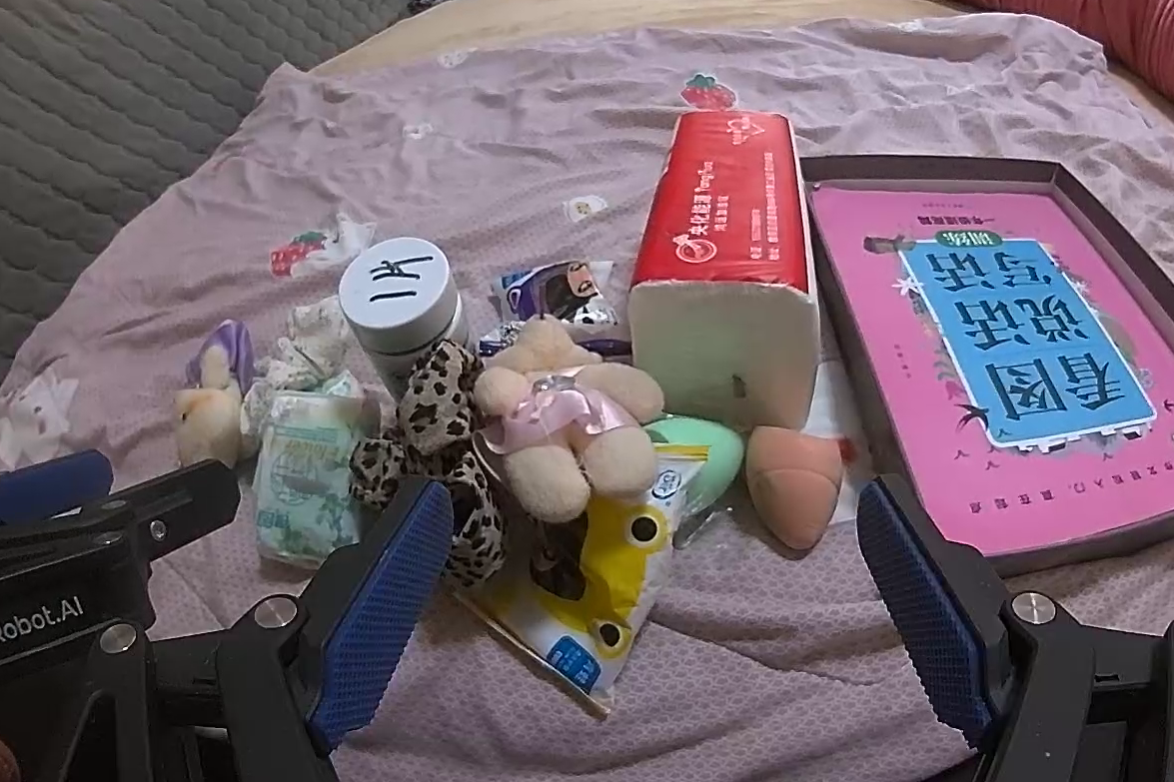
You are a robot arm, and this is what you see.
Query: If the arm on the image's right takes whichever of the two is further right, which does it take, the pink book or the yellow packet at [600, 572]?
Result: The pink book.
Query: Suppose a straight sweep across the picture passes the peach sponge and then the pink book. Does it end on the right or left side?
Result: Right.
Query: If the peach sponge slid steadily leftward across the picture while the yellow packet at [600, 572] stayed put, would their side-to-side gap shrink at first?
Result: Yes.
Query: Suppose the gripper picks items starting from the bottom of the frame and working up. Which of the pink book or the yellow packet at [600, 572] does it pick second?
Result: The pink book.
